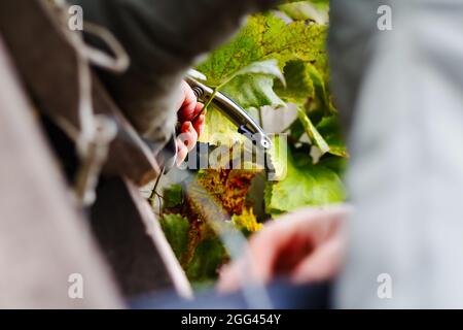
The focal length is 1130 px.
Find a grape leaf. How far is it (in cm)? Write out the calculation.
Pixel: (265, 47)
Opposite edges: (198, 67), (325, 31)
Size in the image = sqrt((325 - 198)^2 + (67 - 31)^2) = 132 px
Actual size: about 13.0 cm
Distance = focal length * actual size / size in the image = 1130 * 13.0 / 132 = 111.3 cm
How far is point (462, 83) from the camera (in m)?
0.527
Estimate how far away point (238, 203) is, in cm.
107.6
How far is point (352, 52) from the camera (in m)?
0.549
